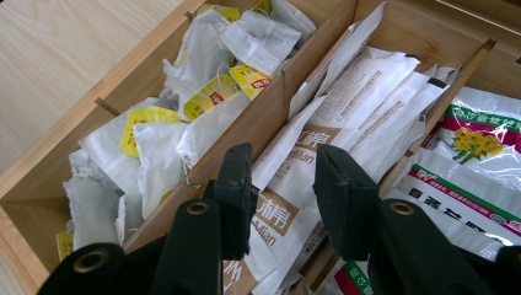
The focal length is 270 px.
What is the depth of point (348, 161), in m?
0.08
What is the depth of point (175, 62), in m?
0.16
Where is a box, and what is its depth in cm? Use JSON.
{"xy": [425, 30], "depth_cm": 14.0}
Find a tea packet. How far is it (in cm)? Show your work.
Position in the image: (209, 125)
Endpoints: (181, 156), (238, 92)
Apparent size = √((238 - 181)² + (156 - 92)²) = 86 px
True size ≈ 4.9 cm
Depth = focal length · true size / apparent size = 270 · 4.9 / 86 = 15.4 cm
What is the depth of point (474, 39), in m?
0.13
